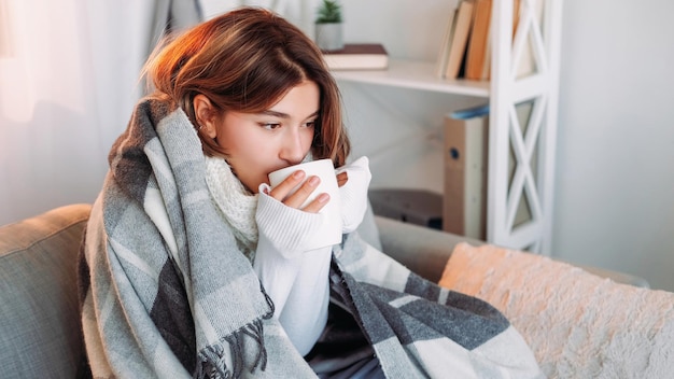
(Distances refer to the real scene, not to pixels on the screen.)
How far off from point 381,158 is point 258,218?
133cm

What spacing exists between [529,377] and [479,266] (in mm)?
284

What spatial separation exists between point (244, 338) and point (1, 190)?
26.0 inches

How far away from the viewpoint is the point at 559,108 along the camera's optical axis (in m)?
1.90

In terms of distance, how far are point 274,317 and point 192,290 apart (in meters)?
0.12

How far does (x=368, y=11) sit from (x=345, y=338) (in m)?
1.19

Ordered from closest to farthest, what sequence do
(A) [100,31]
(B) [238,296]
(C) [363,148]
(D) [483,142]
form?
(B) [238,296] → (A) [100,31] → (D) [483,142] → (C) [363,148]

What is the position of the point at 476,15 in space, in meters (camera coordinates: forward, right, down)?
(1.79, 0.30, -0.37)

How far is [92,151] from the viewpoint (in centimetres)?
157

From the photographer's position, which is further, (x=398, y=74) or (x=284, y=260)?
(x=398, y=74)

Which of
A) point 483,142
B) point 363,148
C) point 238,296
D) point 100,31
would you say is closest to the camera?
point 238,296

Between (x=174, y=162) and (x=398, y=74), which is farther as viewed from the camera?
(x=398, y=74)

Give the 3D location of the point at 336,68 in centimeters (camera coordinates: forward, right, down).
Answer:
(197, 0, -29)

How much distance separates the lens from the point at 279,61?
105 centimetres

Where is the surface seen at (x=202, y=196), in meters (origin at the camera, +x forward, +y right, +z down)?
(1.05, -0.17, 0.01)

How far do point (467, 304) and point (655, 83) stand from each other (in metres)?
0.73

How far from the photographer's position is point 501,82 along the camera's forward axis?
5.48 feet

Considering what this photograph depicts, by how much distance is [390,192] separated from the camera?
227cm

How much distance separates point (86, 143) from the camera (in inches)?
61.6

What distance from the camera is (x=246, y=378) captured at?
40.9 inches

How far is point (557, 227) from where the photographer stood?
2.00 m

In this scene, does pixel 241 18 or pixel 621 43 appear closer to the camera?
pixel 241 18

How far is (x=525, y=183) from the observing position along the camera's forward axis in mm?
1855
